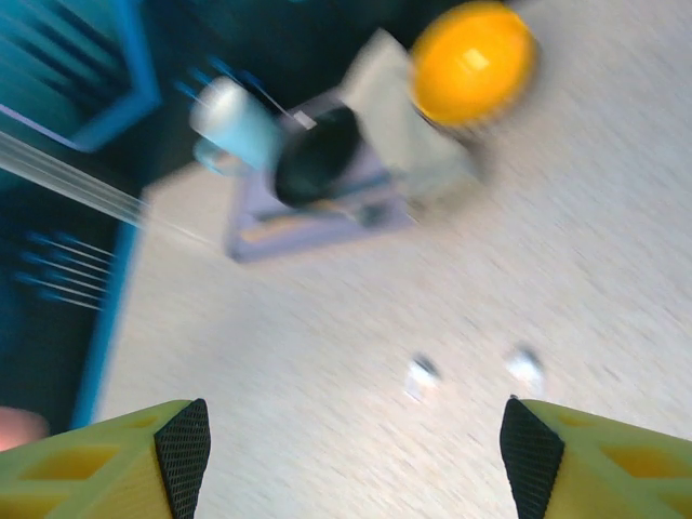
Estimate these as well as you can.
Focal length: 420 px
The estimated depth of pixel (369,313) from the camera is 43.9 centimetres.
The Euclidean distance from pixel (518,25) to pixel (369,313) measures 29.5 centimetres.
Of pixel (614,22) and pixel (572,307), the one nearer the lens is pixel (572,307).
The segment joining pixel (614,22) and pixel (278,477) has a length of 55.4 centimetres.
